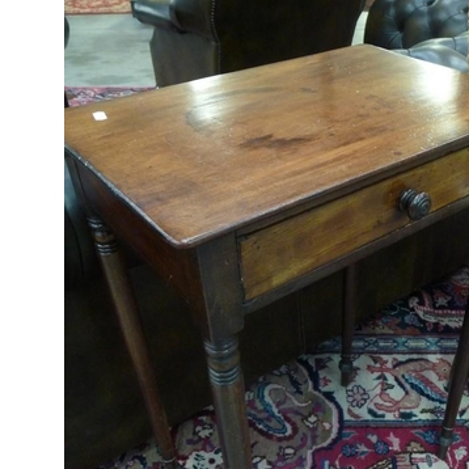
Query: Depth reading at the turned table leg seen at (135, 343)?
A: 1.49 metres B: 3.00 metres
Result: A
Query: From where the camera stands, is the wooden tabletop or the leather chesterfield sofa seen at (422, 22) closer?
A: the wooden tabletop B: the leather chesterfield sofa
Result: A
